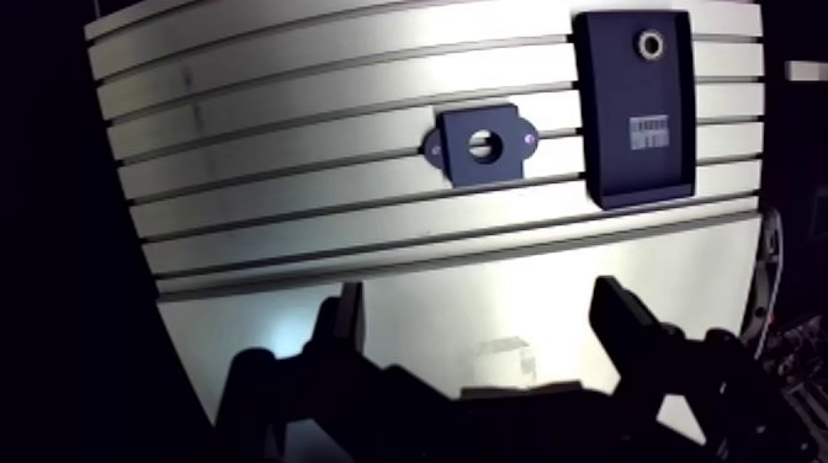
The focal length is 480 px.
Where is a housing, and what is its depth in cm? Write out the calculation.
Position in the image: (457, 149)
Edges: (420, 152), (539, 138)
Size in the image = √((539 − 420)² + (152 − 138)²) = 120 px
Physical size ≈ 12.4 cm
Depth = focal length × physical size / size in the image = 480 × 12.4 / 120 = 49.6 cm
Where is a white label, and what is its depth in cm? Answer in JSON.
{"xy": [648, 132], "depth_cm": 46.0}
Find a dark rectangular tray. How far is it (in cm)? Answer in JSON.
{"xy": [635, 173], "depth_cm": 47.8}
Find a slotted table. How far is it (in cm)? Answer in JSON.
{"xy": [308, 159], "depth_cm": 48.4}
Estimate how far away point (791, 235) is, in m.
1.514
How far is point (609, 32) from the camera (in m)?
0.422
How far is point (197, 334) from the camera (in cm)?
55.3
